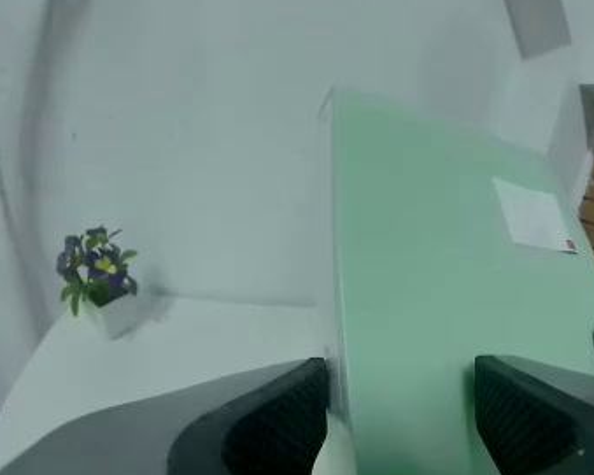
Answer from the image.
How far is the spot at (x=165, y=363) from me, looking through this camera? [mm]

Maybe 368 millimetres.

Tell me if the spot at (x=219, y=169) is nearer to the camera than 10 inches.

no

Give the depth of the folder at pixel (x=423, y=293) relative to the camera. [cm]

Around 9.3 centimetres.

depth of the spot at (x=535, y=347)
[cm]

The depth is 8.3 centimetres.

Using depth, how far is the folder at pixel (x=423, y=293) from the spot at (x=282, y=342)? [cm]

39.5 centimetres or so.

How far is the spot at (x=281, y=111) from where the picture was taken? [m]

It's about 0.435 metres away.

